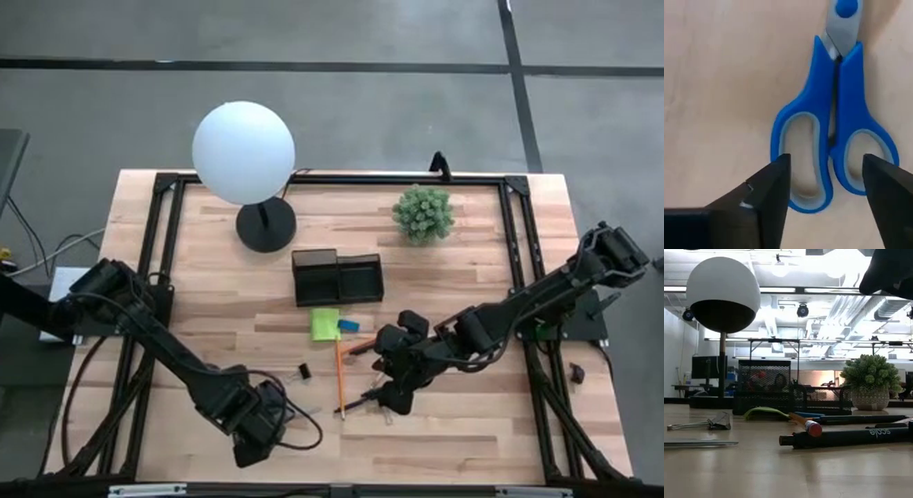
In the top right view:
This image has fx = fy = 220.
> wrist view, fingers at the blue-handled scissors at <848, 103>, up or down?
up
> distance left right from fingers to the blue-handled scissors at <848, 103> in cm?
1 centimetre to the right
